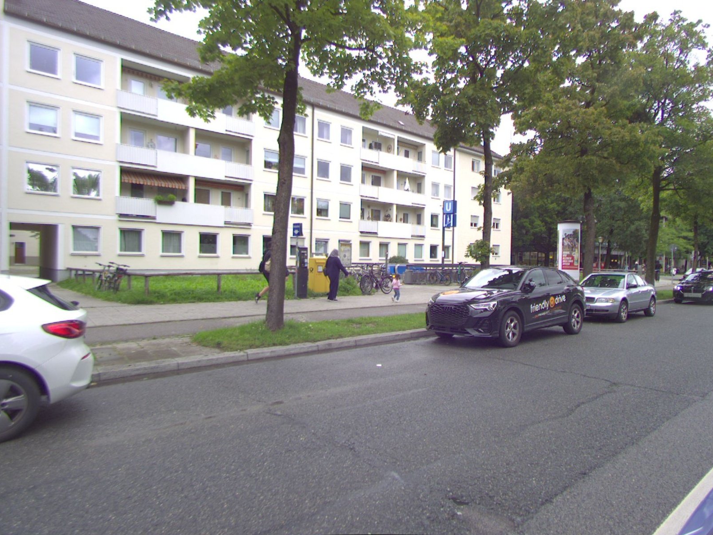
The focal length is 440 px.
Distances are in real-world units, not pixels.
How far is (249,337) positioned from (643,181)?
24144 millimetres

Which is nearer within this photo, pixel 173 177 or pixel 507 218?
pixel 173 177

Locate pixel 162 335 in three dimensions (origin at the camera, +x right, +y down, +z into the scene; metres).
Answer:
(-3.56, 1.21, 8.34)

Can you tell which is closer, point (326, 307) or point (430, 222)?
point (326, 307)

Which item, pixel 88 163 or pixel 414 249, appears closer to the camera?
pixel 88 163

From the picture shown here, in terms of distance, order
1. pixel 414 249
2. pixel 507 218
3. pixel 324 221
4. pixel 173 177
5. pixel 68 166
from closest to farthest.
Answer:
pixel 68 166 < pixel 173 177 < pixel 324 221 < pixel 414 249 < pixel 507 218

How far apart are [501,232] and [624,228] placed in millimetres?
14762

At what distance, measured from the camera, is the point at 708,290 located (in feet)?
59.6

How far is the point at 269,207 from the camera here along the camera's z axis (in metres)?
31.7

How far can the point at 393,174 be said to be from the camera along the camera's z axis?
39004 mm

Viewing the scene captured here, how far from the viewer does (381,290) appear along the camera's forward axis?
59.8 ft

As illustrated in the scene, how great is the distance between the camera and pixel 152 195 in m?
27.8

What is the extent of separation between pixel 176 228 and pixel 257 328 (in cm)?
2132

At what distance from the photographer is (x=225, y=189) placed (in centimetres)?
3075

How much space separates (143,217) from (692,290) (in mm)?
28228

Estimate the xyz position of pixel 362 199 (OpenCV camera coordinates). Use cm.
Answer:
(50, -560, 3755)

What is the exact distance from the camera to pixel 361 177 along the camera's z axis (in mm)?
42505

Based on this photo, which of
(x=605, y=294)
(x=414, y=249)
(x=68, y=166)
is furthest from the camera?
(x=414, y=249)

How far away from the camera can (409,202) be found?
131ft

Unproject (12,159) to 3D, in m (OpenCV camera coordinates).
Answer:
(-16.88, -5.10, 22.57)

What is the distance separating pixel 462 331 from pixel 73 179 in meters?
23.8

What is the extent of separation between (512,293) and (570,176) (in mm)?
9662

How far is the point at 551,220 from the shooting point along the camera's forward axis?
53675 mm
